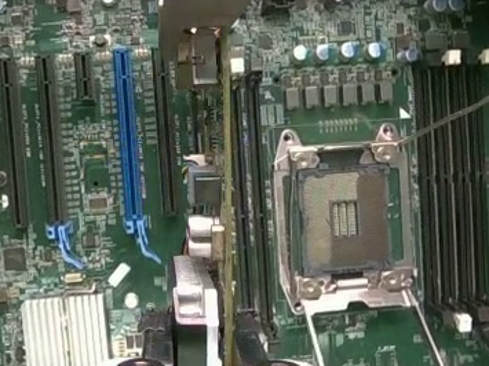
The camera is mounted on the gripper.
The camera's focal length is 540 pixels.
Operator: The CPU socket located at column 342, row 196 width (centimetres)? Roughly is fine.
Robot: 8 centimetres.
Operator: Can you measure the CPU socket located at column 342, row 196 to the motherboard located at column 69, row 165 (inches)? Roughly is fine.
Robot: 6 inches.
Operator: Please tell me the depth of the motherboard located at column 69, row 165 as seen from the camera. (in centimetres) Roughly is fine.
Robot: 29 centimetres.
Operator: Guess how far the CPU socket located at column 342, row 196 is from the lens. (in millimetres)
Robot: 299 millimetres.
